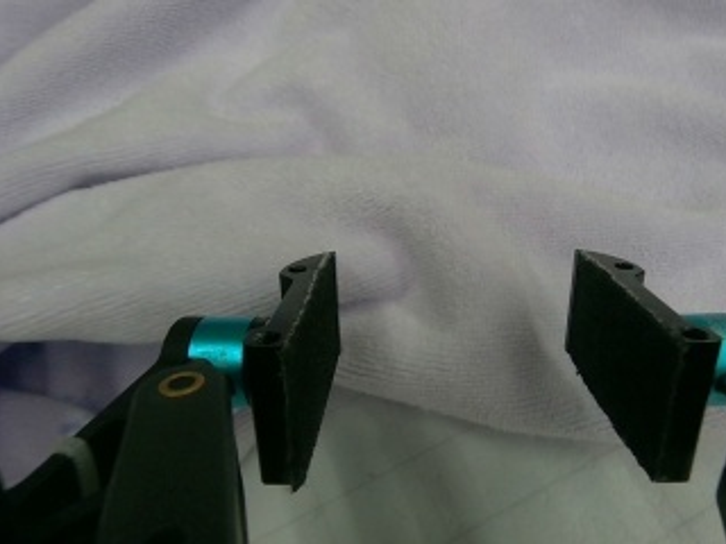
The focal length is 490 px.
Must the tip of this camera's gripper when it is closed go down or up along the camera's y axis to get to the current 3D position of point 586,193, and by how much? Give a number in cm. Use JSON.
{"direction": "up", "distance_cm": 2.7}

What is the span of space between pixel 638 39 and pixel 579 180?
0.242 ft

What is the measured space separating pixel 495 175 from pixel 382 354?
61 millimetres

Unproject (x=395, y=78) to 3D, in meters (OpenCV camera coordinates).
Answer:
(0.012, -0.068, 0.171)

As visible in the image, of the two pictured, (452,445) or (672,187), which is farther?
(672,187)

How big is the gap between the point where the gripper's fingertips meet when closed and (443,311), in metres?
0.003

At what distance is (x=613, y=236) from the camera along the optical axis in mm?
118

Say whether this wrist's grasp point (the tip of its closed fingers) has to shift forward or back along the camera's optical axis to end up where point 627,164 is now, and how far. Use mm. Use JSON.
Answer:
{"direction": "forward", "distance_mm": 31}

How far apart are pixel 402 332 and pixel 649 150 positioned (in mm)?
99

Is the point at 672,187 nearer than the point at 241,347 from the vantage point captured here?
No

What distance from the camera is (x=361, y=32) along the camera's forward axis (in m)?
0.183

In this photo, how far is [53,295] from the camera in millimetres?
107

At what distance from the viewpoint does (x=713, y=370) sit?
6.3 cm

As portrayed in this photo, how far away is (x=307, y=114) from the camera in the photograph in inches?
6.72

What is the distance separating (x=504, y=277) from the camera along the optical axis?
0.113 meters

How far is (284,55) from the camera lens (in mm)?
184

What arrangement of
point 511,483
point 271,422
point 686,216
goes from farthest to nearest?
point 686,216, point 511,483, point 271,422

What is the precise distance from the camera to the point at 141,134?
0.544 ft

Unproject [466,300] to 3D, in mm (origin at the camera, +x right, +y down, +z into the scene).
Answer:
(24, 6, 111)

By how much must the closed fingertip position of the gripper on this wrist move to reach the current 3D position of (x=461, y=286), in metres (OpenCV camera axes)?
(0.005, -0.003, 0.002)

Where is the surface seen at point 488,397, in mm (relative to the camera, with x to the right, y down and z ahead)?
(30, 30, 116)

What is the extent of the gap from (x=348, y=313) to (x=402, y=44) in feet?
0.356

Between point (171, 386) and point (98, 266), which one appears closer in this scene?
point (171, 386)

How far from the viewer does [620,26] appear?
16.9 centimetres

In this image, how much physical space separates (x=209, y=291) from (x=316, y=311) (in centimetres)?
3.9

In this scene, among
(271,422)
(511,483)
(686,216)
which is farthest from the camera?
(686,216)

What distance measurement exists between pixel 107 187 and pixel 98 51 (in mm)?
72
